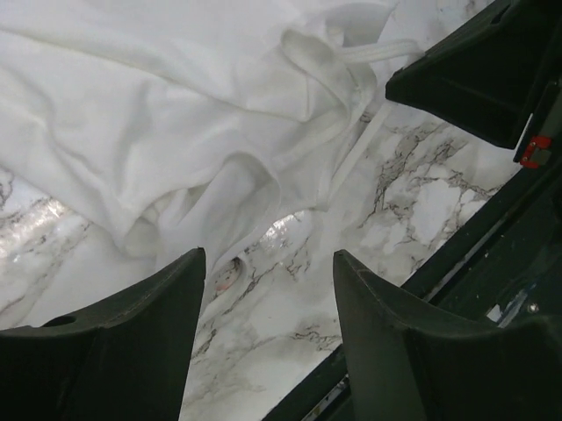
Farther one, the surface at (28, 189) or the surface at (407, 394)?
Answer: the surface at (28, 189)
How long would a straight line from the surface at (28, 189) to the surface at (357, 309) be? Round it.
Answer: about 7 inches
how far away is the surface at (438, 196) from the camera in this shot
Round it.
Answer: about 11 inches
